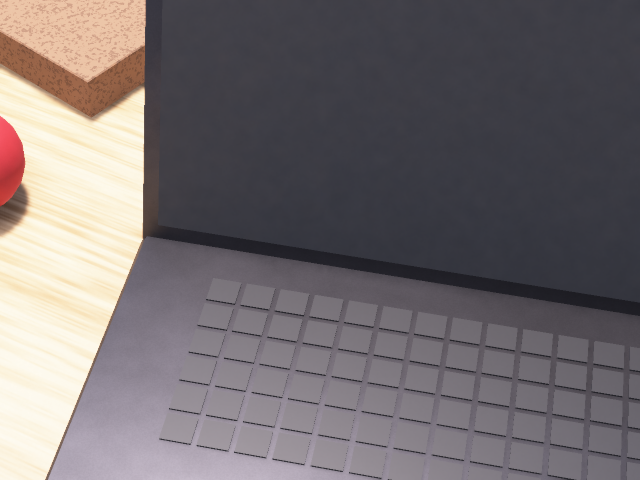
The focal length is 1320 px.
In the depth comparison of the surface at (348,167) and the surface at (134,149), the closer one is the surface at (348,167).
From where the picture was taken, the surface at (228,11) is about 26.4 inches away.
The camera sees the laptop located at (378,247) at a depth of 28.6 inches.
